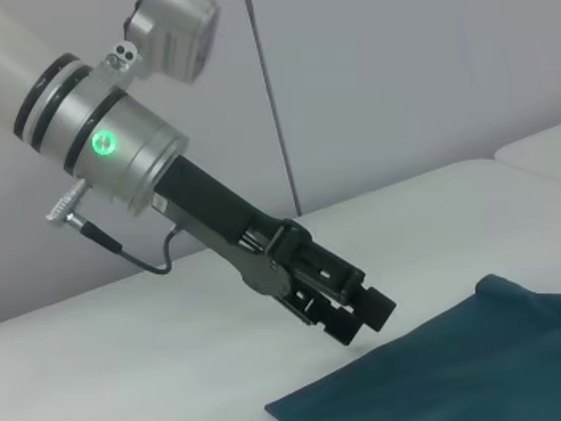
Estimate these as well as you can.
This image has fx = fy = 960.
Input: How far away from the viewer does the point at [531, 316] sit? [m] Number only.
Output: 0.600
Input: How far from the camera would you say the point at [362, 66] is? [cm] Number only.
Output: 93.8
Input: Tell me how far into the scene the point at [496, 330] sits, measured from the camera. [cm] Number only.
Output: 59.6
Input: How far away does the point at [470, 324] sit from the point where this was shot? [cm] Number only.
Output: 61.7
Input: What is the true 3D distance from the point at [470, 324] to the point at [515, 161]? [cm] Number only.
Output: 33.2
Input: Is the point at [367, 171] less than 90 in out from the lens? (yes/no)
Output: yes
